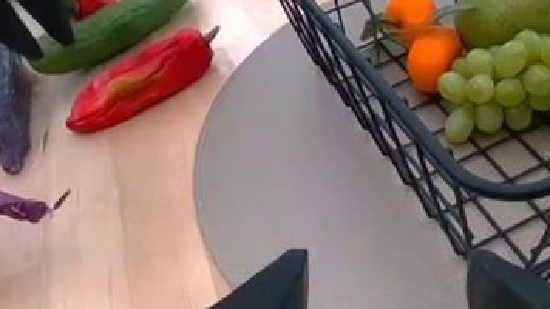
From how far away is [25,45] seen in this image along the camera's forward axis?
354 mm

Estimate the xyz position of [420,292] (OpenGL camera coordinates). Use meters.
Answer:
(0.072, -0.068, -0.234)

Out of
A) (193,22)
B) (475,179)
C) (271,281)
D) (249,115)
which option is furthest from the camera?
(193,22)

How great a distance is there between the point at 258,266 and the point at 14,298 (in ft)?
0.474

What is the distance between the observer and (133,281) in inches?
11.32

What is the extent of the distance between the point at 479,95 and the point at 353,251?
0.366 feet

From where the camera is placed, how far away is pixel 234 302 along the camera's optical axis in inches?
3.16

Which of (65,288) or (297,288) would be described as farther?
(65,288)

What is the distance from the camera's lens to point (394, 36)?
0.339 m

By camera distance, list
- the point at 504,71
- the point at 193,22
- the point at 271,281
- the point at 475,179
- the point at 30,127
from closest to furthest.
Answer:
the point at 271,281 → the point at 475,179 → the point at 504,71 → the point at 30,127 → the point at 193,22

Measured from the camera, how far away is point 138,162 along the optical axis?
361 millimetres

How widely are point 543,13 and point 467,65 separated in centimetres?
5.1

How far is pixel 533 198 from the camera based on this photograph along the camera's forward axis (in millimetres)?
120

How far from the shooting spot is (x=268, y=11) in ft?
1.547

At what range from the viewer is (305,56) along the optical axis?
1.322 ft

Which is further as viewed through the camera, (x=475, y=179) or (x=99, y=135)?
(x=99, y=135)

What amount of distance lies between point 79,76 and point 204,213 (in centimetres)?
22.2

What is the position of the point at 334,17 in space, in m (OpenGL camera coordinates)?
(0.052, 0.115, -0.429)

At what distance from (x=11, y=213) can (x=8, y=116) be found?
0.149 meters

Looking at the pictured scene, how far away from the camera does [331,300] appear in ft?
0.803

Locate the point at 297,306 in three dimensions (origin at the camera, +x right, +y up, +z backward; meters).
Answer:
(0.004, -0.028, -0.091)

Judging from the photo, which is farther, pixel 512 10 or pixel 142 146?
pixel 142 146

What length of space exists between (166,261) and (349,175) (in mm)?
119
